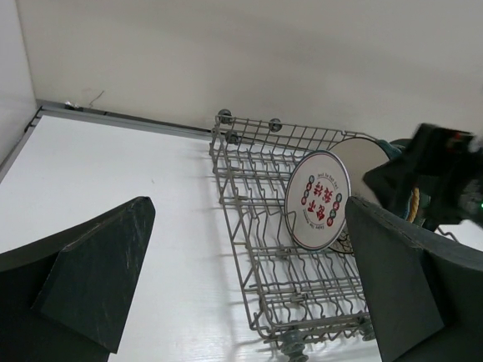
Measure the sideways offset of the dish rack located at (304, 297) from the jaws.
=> The lateral shift required before the jaws line up with the dish rack is 75 millimeters right.
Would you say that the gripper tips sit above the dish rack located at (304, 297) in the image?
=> Yes.
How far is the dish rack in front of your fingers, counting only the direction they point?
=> Depth-wise, along the approach, the dish rack lies in front of the fingers by 82 millimeters.
